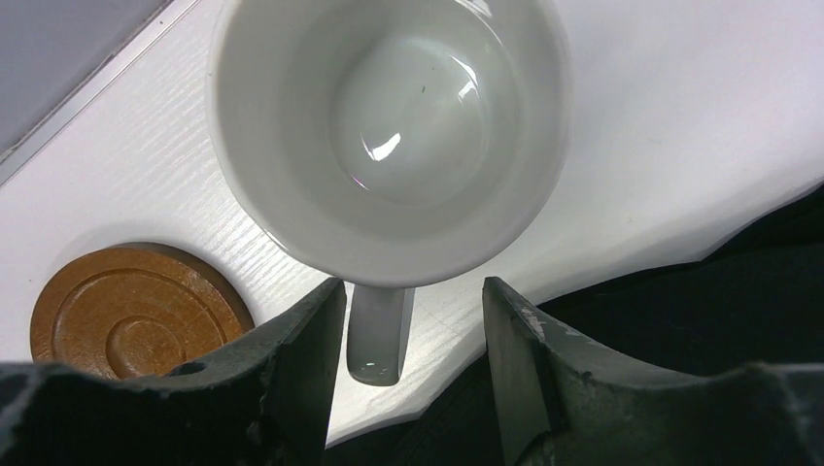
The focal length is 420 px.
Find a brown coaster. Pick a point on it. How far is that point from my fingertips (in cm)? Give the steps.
Where the fingertips would meet: at (413, 287), depth ≈ 14.9 cm
Brown coaster: at (138, 308), depth ≈ 20.1 cm
Ahead = object depth − fingertip depth = 20.1 − 14.9 = 5.2 cm
Right of the fingertips ≈ -13.3 cm
Down from the fingertips ≈ 1.7 cm
Total distance = √(ahead² + right² + down²) = √(5.2² + (-13.3)² + 1.7²) = 14.4 cm
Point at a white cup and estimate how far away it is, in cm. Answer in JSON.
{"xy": [387, 102], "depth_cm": 16.7}
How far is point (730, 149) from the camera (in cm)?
18.2
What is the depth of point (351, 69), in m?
0.157
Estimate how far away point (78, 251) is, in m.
0.204
